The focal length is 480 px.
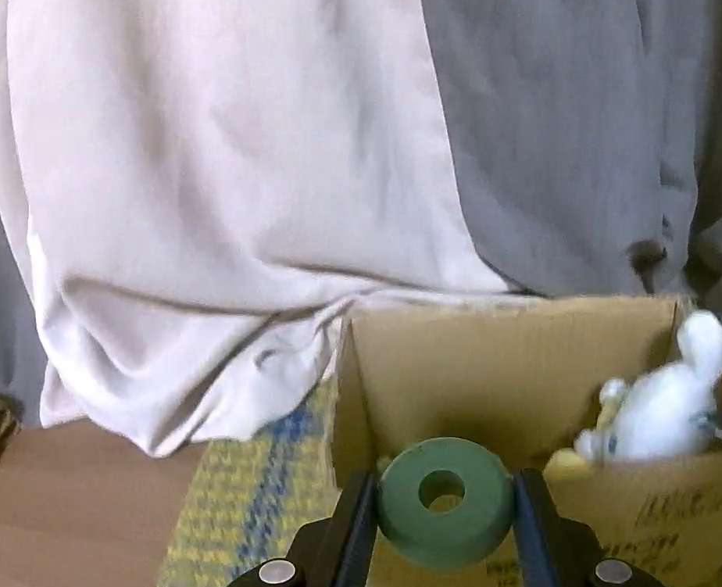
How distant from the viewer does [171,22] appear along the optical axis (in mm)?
329

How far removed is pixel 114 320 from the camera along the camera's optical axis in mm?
389

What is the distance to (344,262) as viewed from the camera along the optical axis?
438 millimetres

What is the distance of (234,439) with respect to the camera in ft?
1.427

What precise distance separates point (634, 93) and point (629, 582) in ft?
1.159

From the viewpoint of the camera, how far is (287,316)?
48.2 centimetres

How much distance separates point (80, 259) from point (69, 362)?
104 mm

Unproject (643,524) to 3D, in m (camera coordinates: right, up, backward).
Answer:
(0.131, -0.107, -0.176)

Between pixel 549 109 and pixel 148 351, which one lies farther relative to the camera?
pixel 148 351

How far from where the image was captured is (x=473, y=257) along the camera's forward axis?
47.4 cm

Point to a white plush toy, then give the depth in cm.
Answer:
(665, 405), 20.6 cm

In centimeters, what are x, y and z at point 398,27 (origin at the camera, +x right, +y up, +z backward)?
(2.3, 23.7, -37.7)

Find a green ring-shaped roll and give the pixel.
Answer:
(446, 510)

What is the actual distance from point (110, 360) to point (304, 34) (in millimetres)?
322

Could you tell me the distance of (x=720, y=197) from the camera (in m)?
0.335

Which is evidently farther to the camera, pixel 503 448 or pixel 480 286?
pixel 480 286

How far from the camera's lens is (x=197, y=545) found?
1.076 ft

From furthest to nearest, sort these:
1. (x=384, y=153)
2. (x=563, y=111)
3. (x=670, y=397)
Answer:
1. (x=384, y=153)
2. (x=563, y=111)
3. (x=670, y=397)

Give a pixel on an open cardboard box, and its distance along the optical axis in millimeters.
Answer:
(677,518), 174 millimeters

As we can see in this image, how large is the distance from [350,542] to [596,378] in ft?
0.918
